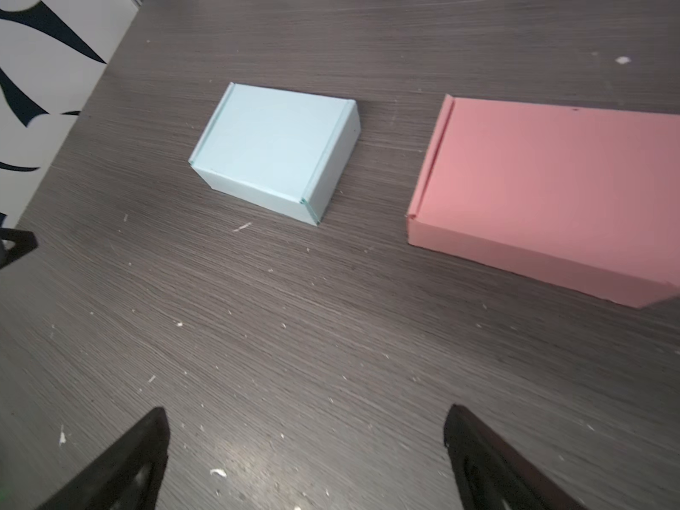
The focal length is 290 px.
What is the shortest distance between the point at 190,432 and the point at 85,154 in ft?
1.57

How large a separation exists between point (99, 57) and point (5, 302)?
18.28 inches

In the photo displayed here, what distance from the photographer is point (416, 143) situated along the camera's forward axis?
288 millimetres

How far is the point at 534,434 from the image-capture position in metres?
0.20

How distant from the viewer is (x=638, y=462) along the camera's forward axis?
183 millimetres

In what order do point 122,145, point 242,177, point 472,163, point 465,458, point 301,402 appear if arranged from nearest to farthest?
point 465,458, point 472,163, point 301,402, point 242,177, point 122,145

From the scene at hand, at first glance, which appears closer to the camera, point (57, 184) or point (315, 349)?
point (315, 349)

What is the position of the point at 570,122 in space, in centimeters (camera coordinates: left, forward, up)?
(-15.3, 20.9, 8.3)

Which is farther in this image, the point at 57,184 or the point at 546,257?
the point at 57,184

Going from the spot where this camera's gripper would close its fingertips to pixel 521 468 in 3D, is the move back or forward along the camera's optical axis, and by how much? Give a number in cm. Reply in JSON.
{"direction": "back", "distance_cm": 2.2}

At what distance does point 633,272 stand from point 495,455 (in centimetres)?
16.0

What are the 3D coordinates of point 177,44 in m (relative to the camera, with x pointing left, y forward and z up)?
(0.285, 0.474, 0.342)

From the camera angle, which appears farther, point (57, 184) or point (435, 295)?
point (57, 184)

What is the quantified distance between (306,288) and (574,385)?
20.3 centimetres

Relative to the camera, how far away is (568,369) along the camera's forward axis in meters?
0.20

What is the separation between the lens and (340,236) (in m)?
0.28

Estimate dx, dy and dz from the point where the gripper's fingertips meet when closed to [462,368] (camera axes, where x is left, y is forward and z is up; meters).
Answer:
(-0.097, 0.124, -0.026)

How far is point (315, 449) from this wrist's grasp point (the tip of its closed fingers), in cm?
16.1

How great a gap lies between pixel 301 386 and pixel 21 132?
0.66 m

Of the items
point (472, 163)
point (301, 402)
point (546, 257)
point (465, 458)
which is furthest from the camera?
point (301, 402)

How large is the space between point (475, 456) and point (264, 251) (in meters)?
0.25

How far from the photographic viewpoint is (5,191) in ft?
1.49

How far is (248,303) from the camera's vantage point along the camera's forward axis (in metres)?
0.28

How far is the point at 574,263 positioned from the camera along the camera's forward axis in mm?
185

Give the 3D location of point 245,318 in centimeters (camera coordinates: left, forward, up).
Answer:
(9.6, 27.7, -5.9)

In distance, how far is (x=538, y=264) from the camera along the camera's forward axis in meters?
0.20

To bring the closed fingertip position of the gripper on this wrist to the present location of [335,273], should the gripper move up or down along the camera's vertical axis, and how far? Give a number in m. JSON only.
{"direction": "up", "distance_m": 0.035}
